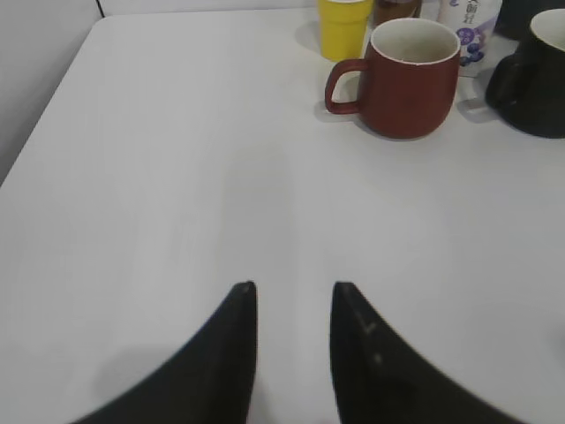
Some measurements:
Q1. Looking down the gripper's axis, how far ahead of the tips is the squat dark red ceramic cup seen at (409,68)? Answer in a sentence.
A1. Along the tool axis, the squat dark red ceramic cup seen at (409,68) sits beyond the tool tip by 27.9cm.

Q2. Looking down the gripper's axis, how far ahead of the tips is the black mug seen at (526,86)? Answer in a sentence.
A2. Along the tool axis, the black mug seen at (526,86) sits beyond the tool tip by 30.1cm.

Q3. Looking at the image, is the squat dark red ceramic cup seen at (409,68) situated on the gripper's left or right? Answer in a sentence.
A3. With the gripper as reference, the squat dark red ceramic cup seen at (409,68) sits to the right.

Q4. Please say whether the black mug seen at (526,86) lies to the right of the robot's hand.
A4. Yes

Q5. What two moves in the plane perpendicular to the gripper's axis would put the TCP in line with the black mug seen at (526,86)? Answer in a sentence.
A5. The alignment correction needed for the black mug seen at (526,86) in the gripper's frame is 21.2cm right and 2.8cm up.

